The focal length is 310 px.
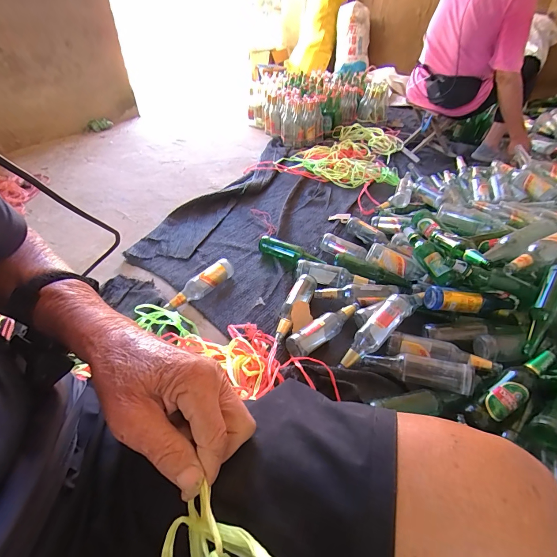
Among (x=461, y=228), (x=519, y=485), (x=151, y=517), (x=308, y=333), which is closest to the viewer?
(x=519, y=485)

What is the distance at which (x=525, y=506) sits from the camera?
183 millimetres

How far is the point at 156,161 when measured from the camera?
1.851m

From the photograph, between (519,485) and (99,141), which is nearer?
(519,485)

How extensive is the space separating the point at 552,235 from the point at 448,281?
10.91 inches

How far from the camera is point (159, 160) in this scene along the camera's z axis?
1861mm

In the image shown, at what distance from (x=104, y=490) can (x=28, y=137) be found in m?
2.426

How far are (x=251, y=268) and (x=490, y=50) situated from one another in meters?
1.662

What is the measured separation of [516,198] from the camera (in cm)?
124.4

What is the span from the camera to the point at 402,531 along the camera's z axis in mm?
186

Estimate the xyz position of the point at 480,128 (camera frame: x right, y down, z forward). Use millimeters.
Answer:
(1317, -977, 2024)

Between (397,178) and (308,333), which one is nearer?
(308,333)

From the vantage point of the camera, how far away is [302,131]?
1.907 meters

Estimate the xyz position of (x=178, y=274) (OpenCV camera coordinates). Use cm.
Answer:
(-35.8, -1.3, 110.7)

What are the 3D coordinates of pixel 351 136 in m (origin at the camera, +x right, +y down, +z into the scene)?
(0.467, -0.916, 1.998)

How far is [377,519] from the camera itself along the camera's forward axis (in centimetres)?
19.1

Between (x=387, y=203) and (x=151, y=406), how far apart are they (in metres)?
1.358

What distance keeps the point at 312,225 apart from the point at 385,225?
0.309 metres

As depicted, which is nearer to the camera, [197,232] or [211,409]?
[211,409]

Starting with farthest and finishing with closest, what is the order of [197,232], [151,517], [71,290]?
[197,232] → [71,290] → [151,517]

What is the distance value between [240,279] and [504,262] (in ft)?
2.680

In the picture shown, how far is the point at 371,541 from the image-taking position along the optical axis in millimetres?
192

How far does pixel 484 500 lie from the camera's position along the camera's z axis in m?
0.185
